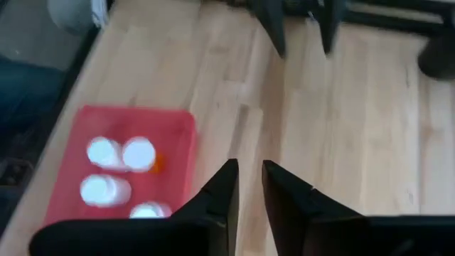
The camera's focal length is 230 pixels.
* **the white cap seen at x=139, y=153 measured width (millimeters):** 47
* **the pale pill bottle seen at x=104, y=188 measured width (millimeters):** 45
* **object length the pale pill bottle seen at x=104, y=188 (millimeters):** 73
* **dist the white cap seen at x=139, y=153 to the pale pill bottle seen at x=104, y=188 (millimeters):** 64
